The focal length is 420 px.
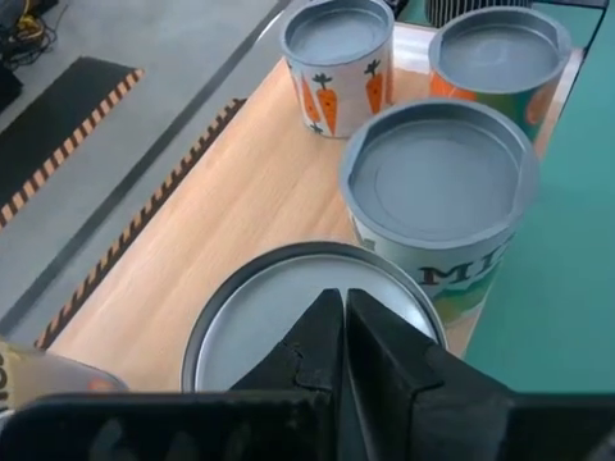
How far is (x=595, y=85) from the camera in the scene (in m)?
0.429

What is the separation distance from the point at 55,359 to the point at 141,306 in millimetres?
60

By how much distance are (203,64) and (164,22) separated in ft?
1.631

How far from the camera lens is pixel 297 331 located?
7.9 cm

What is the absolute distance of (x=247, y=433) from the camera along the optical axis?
35mm

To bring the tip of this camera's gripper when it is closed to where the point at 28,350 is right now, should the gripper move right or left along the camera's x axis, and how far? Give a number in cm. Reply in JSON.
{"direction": "left", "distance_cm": 11.8}

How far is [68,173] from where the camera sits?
1.751 meters

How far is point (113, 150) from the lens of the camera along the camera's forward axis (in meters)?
1.772

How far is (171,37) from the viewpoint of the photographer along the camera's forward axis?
7.015 feet

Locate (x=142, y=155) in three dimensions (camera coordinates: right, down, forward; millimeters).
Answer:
(-686, -312, 1724)

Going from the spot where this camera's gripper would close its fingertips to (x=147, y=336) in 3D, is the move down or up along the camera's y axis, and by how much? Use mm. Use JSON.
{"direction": "down", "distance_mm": 36}

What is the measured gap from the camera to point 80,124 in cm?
189.9

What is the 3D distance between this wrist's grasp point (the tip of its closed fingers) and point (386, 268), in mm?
19

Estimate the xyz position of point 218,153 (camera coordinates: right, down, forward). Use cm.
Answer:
(-6.0, -5.2, 27.9)

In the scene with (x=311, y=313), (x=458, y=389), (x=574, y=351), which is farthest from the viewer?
(x=574, y=351)

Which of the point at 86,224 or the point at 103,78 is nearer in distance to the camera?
the point at 86,224

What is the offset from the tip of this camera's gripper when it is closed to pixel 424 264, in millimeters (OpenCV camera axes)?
(28, -9, 25)

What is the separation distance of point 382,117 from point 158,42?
2323 millimetres

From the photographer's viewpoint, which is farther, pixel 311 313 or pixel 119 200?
pixel 119 200

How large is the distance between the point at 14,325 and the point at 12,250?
33.6 cm

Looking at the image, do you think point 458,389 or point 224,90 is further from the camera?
point 224,90

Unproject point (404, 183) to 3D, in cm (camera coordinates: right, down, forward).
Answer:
(3.4, -1.6, 14.7)

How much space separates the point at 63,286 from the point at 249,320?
1599 mm

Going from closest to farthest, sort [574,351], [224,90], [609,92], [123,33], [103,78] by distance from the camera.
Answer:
[574,351], [609,92], [224,90], [103,78], [123,33]

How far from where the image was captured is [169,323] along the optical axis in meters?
0.222

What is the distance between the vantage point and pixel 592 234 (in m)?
0.350

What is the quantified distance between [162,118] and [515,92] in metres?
1.848
